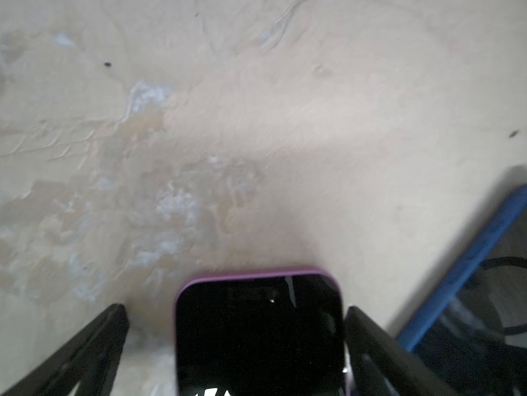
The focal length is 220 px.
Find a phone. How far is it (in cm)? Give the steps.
Location: (259, 329)
Opposite edges: (175, 334), (343, 332)
Span in pixels = sqrt((343 - 175)**2 + (334 - 332)**2) = 168 px
Real span ~ 6.8 cm
Distance from the camera = focal length * real span / span in pixels = 220 * 6.8 / 168 = 8.9 cm
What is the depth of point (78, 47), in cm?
9.2
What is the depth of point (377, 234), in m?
0.095
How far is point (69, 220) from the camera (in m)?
0.089
